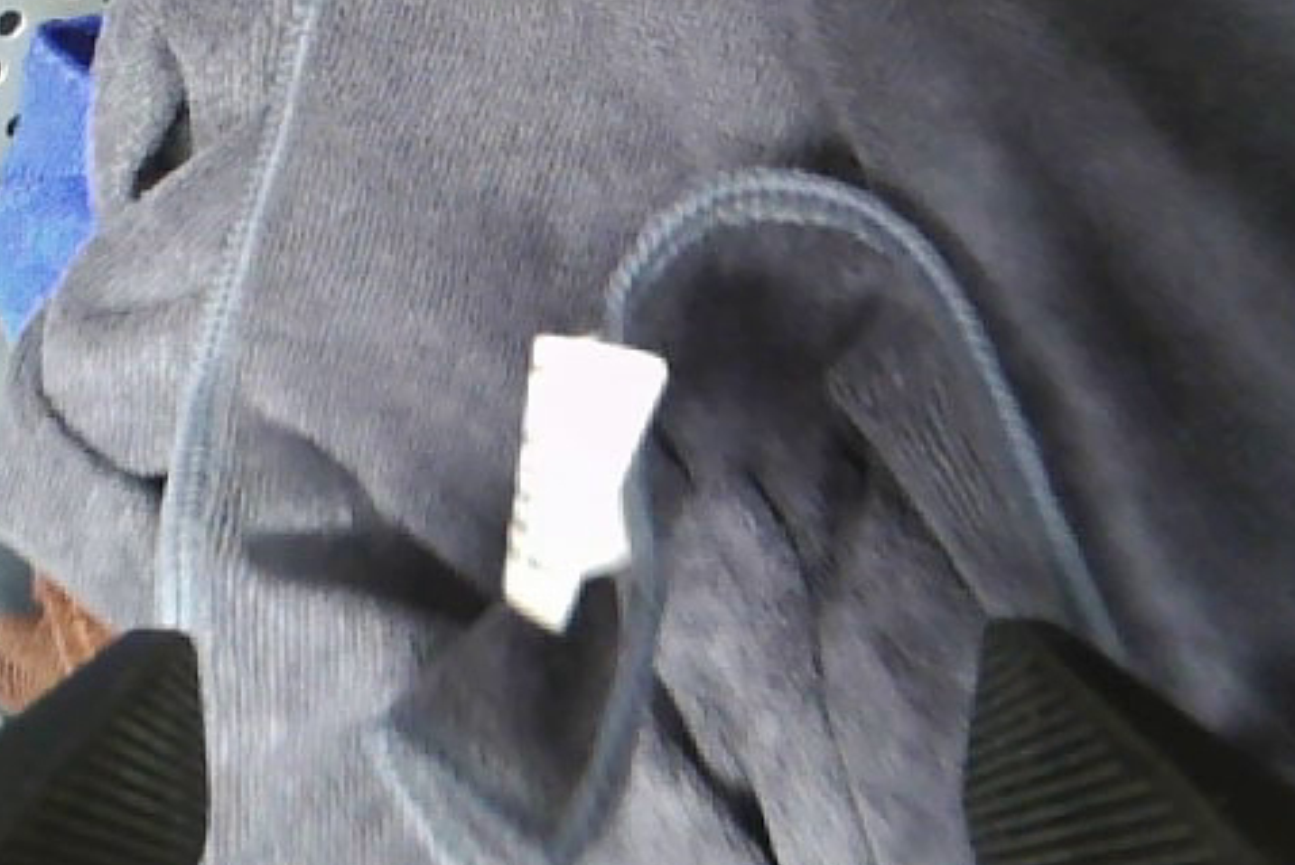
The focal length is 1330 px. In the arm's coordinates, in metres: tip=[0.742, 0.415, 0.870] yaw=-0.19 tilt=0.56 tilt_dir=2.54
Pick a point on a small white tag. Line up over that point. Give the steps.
Small white tag: at (578, 467)
Spot straight below the gripper: (819, 549)
Gap right in the picture: about -0.007 m
Gap up in the picture: about 0.021 m
Picture right, in the arm's axes = (cos(yaw), sin(yaw)) = (cos(-0.19), sin(-0.19)) = (0.982, -0.189)
Picture up, in the arm's axes = (-sin(yaw), cos(yaw)) = (0.189, 0.982)
Move = gap right * picture right + gap up * picture up = -0.007 * (0.982, -0.189) + 0.021 * (0.189, 0.982) = (-0.003, 0.022) m
New position = tip + move = (0.742, 0.415) + (-0.003, 0.022) = (0.739, 0.437) m
Length of the move = sqrt((-0.003)^2 + 0.022^2) = 0.022 m
Already lined up (within 0.02 m)? 0.022 >= 0.02, so no
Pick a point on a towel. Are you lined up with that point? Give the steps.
Towel: at (532, 134)
Spot straight below the gripper: (819, 549)
Gap right in the picture: about -0.050 m
Gap up in the picture: about 0.055 m
Picture right, in the arm's axes = (cos(yaw), sin(yaw)) = (cos(-0.19), sin(-0.19)) = (0.982, -0.189)
Picture up, in the arm's axes = (-sin(yaw), cos(yaw)) = (0.189, 0.982)
Move = gap right * picture right + gap up * picture up = -0.050 * (0.982, -0.189) + 0.055 * (0.189, 0.982) = (-0.039, 0.063) m
New position = tip + move = (0.742, 0.415) + (-0.039, 0.063) = (0.703, 0.478) m
Length of the move = sqrt((-0.039)^2 + 0.063^2) = 0.074 m
Lined up (within 0.02 m)? 0.074 >= 0.02, so no
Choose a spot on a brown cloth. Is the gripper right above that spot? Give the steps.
Brown cloth: at (36, 649)
Spot straight below the gripper: (819, 549)
Gap right in the picture: about -0.138 m
Gap up in the picture: about -0.037 m
Picture right, in the arm's axes = (cos(yaw), sin(yaw)) = (cos(-0.19), sin(-0.19)) = (0.982, -0.189)
Picture up, in the arm's axes = (-sin(yaw), cos(yaw)) = (0.189, 0.982)
Move = gap right * picture right + gap up * picture up = -0.138 * (0.982, -0.189) + (-0.037) * (0.189, 0.982) = (-0.143, -0.010) m
New position = tip + move = (0.742, 0.415) + (-0.143, -0.010) = (0.599, 0.405) m
Length of the move = sqrt((-0.143)^2 + (-0.010)^2) = 0.143 m
Lined up (within 0.02 m)? 0.143 >= 0.02, so no
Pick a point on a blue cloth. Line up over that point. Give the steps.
Blue cloth: at (47, 174)
Spot straight below the gripper: (819, 549)
Gap right in the picture: about -0.158 m
Gap up in the picture: about 0.046 m
Picture right, in the arm's axes = (cos(yaw), sin(yaw)) = (cos(-0.19), sin(-0.19)) = (0.982, -0.189)
Picture up, in the arm's axes = (-sin(yaw), cos(yaw)) = (0.189, 0.982)
Move = gap right * picture right + gap up * picture up = -0.158 * (0.982, -0.189) + 0.046 * (0.189, 0.982) = (-0.146, 0.075) m
New position = tip + move = (0.742, 0.415) + (-0.146, 0.075) = (0.596, 0.490) m
Length of the move = sqrt((-0.146)^2 + 0.075^2) = 0.164 m
Already lined up (within 0.02 m)? 0.164 >= 0.02, so no
